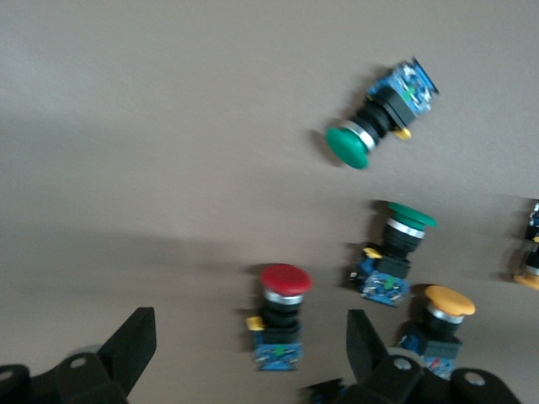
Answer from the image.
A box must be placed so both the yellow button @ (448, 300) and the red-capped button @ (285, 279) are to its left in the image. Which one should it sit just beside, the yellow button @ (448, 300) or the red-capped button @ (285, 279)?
The yellow button.
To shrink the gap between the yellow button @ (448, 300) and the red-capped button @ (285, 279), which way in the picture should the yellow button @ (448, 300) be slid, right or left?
Left.
